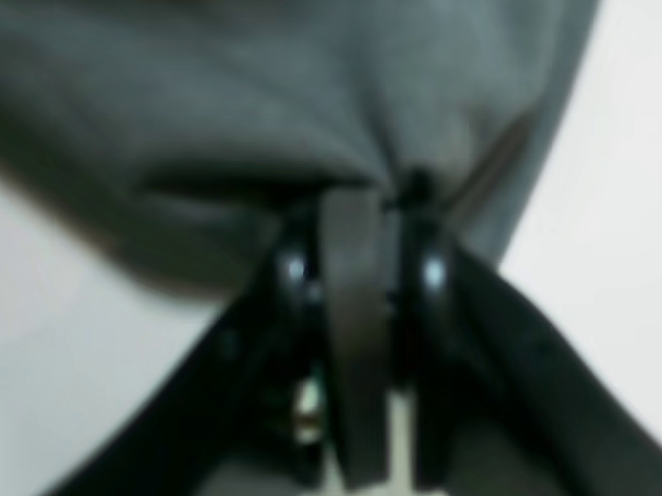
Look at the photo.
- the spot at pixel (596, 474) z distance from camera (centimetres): 6
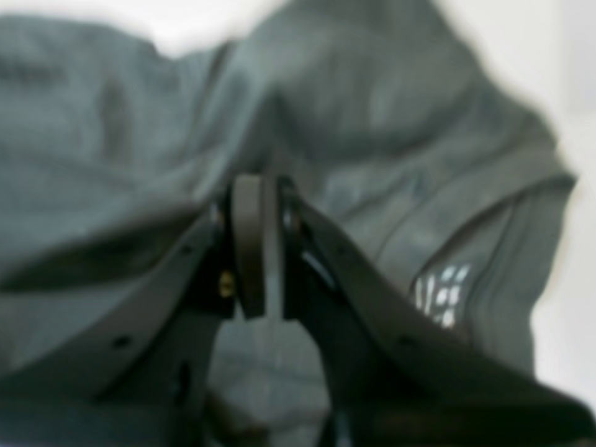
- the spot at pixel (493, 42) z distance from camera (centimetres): 20
